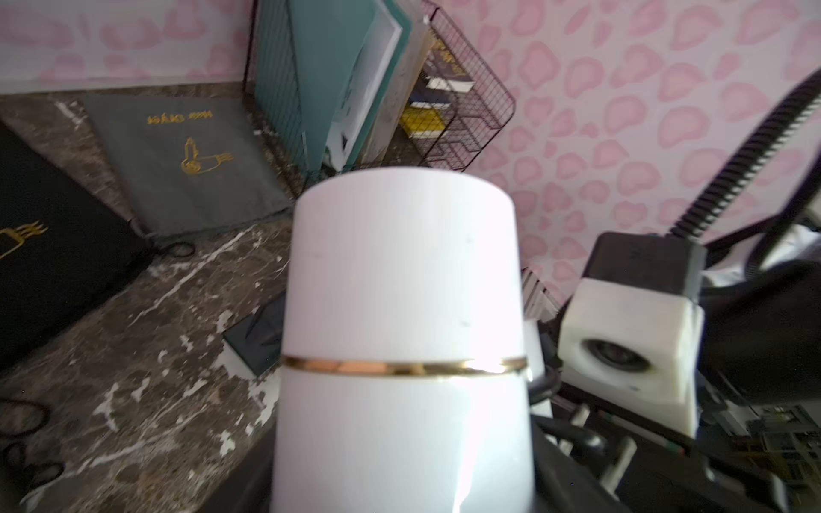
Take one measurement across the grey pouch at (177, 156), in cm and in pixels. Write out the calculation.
Actual span ≈ 20.8 cm
Edges: (123, 183), (248, 122)
Apparent span = √((248 − 123)² + (183 − 122)²) = 139 px
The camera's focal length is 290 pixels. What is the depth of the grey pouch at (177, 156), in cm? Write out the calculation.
Distance = focal length × actual span ÷ apparent span = 290 × 20.8 ÷ 139 = 43.4 cm
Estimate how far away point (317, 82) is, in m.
0.395
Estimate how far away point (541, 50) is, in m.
0.639
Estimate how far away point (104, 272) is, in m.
0.321
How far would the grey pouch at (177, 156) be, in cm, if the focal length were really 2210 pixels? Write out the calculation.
Distance = focal length × actual span ÷ apparent span = 2210 × 20.8 ÷ 139 = 330.7 cm
